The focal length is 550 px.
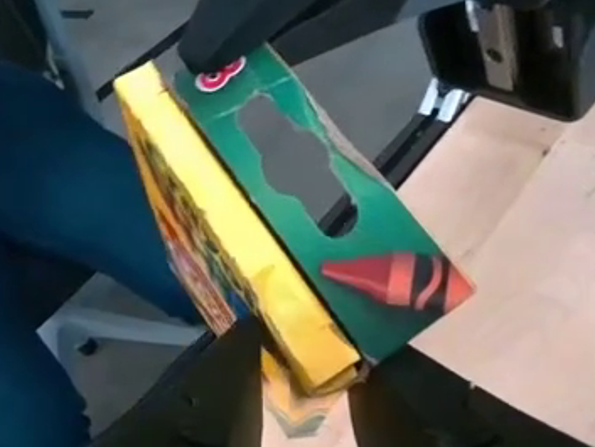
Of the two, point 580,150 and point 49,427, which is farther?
point 49,427

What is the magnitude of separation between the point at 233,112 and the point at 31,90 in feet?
2.506

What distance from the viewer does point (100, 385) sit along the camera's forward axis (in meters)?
1.178

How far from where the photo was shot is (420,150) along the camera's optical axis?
0.303 meters

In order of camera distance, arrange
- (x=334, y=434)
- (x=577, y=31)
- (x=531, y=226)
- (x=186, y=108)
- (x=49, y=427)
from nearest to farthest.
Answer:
(x=186, y=108)
(x=577, y=31)
(x=334, y=434)
(x=531, y=226)
(x=49, y=427)

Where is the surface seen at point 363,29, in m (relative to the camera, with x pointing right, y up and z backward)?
(0.013, 0.038, -0.111)

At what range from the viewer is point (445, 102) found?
317mm

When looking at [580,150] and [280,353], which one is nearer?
[280,353]

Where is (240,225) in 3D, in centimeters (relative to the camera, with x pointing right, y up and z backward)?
(-1.0, 0.0, -9.1)

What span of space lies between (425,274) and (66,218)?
643mm

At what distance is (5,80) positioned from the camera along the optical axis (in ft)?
2.463

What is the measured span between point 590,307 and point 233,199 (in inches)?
7.62

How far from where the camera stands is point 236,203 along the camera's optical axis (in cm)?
9.3

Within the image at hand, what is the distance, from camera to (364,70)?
170.4cm

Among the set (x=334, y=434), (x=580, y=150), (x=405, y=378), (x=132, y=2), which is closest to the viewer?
(x=405, y=378)

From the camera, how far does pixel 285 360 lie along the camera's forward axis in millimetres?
89

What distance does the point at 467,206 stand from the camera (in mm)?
273

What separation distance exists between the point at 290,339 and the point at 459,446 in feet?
0.103

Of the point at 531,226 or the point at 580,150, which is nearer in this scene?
the point at 531,226

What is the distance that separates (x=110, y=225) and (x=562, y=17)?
22.87 inches

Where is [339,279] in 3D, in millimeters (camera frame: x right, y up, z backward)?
(6, -9, -86)

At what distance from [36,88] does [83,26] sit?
5.480 ft

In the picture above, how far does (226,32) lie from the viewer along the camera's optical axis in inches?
3.95
